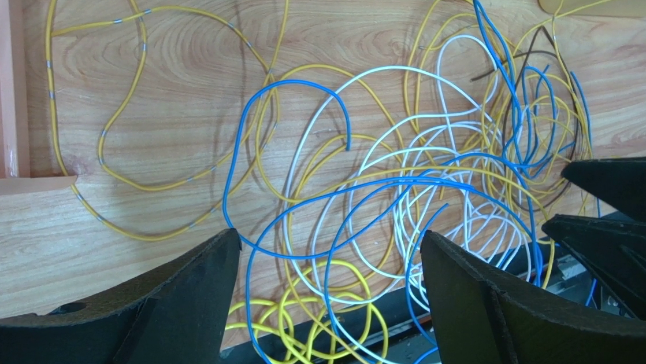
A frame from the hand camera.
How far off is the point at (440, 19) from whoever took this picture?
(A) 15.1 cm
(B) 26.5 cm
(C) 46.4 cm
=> B
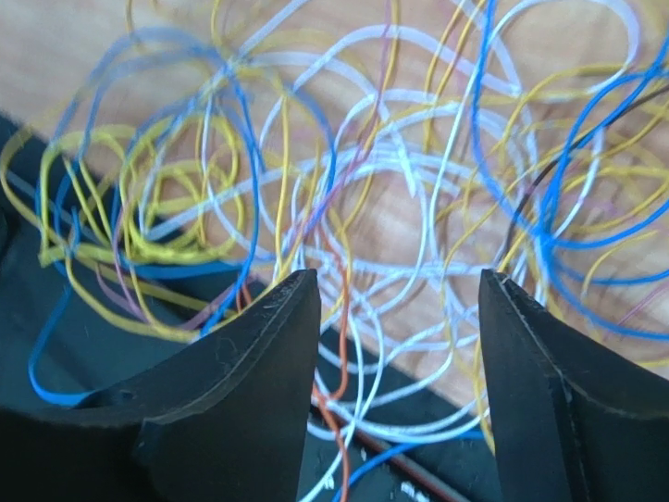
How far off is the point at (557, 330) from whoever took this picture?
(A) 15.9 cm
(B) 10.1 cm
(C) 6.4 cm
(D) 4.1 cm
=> B
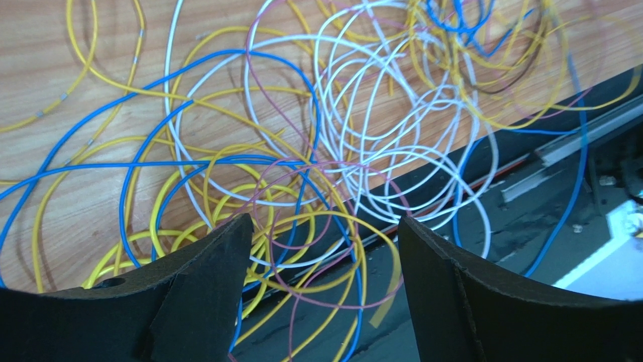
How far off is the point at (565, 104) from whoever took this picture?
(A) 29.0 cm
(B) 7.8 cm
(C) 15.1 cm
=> A
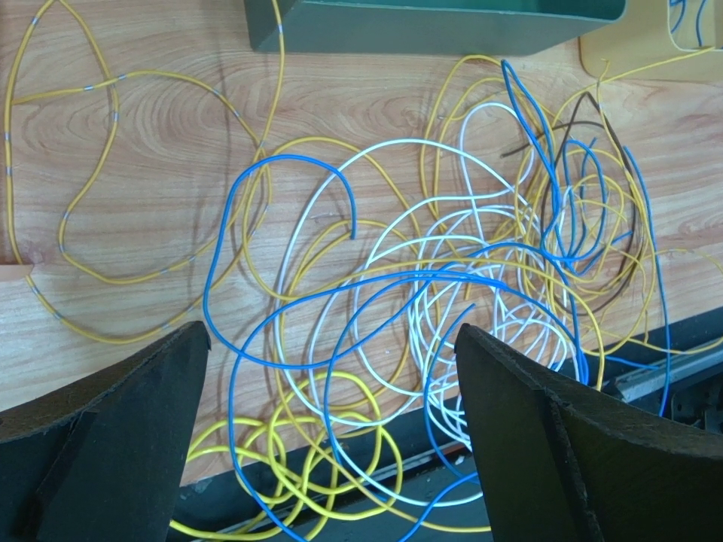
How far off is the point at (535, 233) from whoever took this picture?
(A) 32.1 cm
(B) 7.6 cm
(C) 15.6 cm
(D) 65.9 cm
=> A
